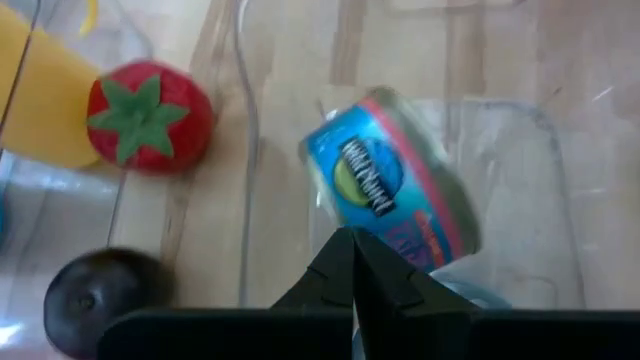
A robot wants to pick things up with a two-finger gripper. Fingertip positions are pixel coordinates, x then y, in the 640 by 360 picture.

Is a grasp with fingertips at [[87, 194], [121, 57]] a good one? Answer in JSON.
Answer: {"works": false, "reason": "slips"}

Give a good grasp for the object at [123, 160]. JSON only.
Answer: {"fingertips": [[115, 186], [205, 69]]}

